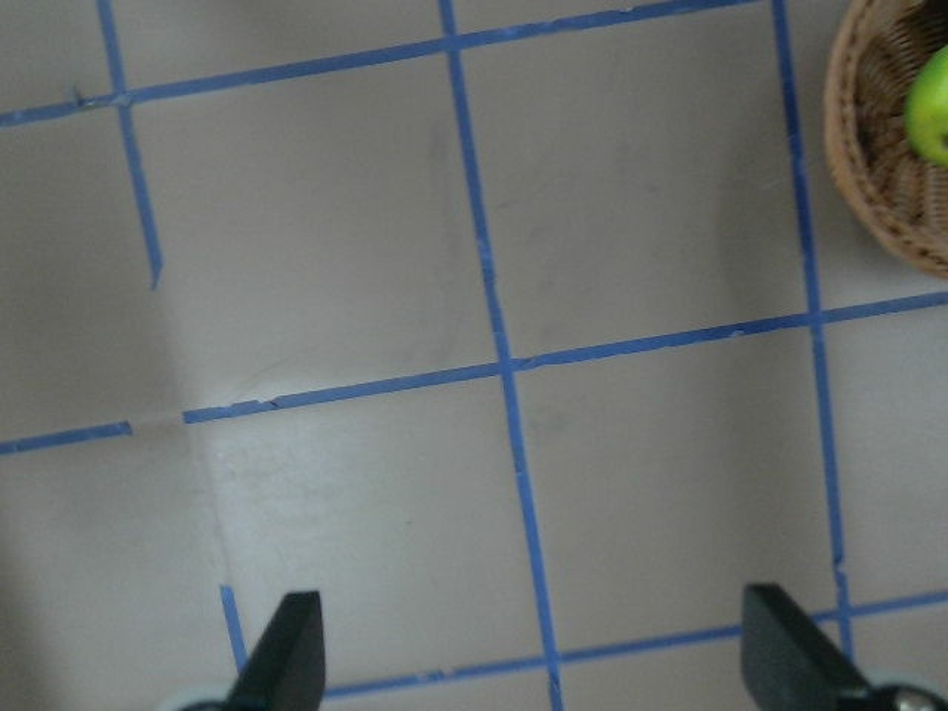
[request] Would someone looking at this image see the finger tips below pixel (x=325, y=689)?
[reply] No.
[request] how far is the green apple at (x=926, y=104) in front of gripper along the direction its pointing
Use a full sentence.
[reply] Projected onto the approach axis, the distance from the fingertips to the green apple at (x=926, y=104) comes to 29.6 cm.
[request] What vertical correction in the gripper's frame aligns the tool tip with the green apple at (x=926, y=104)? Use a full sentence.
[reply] For the arm to point straight at the green apple at (x=926, y=104), its up/down shift in the gripper's own frame is 18.5 cm up.
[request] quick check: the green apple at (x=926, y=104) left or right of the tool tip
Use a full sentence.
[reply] The side of the gripper that the green apple at (x=926, y=104) is on is the right.
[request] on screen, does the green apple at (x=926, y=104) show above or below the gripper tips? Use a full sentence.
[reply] In the image, the green apple at (x=926, y=104) is above the gripper tips.
